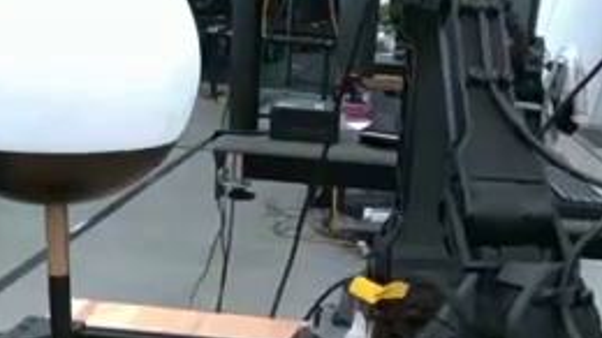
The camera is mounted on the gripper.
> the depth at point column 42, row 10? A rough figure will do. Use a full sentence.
In camera coordinates, point column 42, row 10 has a depth of 48 centimetres.
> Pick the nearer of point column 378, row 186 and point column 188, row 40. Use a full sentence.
The nearer to the camera, of point column 378, row 186 and point column 188, row 40, is point column 188, row 40.
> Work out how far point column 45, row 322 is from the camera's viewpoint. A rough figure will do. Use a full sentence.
The camera is separated from point column 45, row 322 by 78 centimetres.
